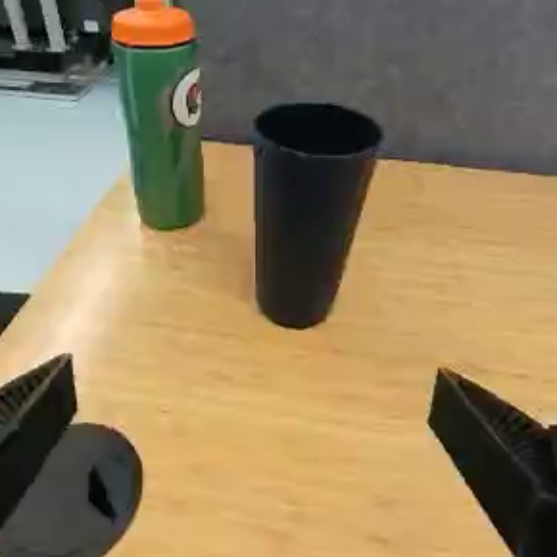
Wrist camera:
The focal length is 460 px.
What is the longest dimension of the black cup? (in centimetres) 17.7 centimeters
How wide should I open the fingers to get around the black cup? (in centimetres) 7.3 centimeters
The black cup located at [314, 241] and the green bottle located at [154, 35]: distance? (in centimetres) 21.8 centimeters
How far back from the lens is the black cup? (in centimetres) 33.1 centimeters
